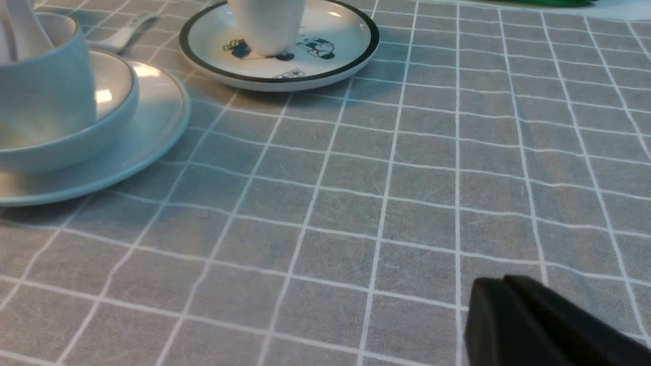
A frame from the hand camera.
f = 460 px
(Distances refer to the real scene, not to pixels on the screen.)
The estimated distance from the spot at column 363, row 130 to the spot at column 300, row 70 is 10 cm.
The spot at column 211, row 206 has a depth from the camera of 31 cm.
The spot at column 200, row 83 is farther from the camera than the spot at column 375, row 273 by 15 cm.
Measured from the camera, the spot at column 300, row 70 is 43 cm away.
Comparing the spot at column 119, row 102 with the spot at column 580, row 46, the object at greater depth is the spot at column 580, row 46.
